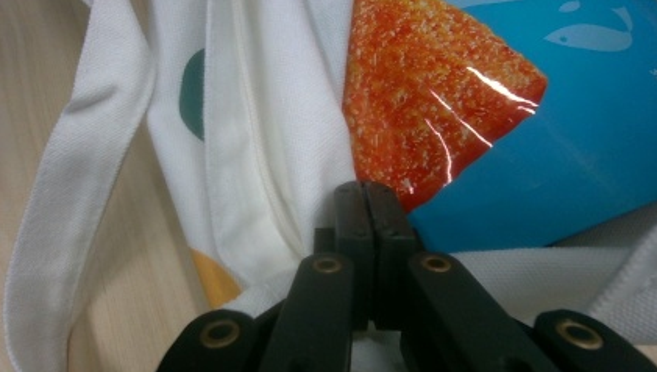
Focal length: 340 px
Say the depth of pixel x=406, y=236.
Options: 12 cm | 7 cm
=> 7 cm
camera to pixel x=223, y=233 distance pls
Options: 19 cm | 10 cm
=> 10 cm
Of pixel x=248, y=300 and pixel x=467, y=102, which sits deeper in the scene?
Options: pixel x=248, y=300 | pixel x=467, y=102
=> pixel x=467, y=102
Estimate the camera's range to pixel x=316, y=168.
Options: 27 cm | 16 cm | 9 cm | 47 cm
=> 9 cm
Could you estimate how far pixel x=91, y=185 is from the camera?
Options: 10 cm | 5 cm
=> 10 cm
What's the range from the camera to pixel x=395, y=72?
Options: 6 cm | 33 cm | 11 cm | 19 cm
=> 11 cm
